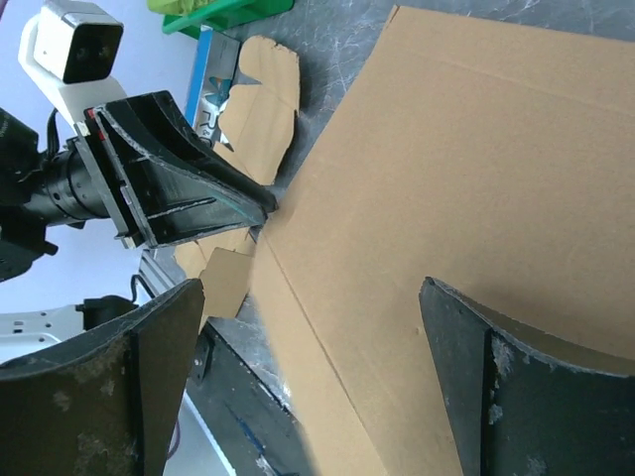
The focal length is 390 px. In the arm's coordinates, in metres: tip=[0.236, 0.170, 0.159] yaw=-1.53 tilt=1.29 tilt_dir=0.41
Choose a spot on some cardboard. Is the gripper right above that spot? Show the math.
Cardboard: pixel (411, 205)
Where the gripper would land: (394, 292)
Offset right in the image ≈ 0.006 m
Offset up in the image ≈ 0.043 m
Image right, in the arm's axes = (cos(yaw), sin(yaw)) = (cos(-1.53), sin(-1.53)) = (0.041, -0.999)
Image up, in the arm's axes = (-sin(yaw), cos(yaw)) = (0.999, 0.041)
Move = offset right × image right + offset up × image up = 0.006 × (0.041, -0.999) + 0.043 × (0.999, 0.041) = (0.043, -0.004) m
Goal = tip + move = (0.236, 0.170) + (0.043, -0.004) = (0.279, 0.166) m
Length of the move = √(0.043² + (-0.004)²) = 0.043 m
Lined up (within 0.02 m)? 0.043 ≥ 0.02, so no
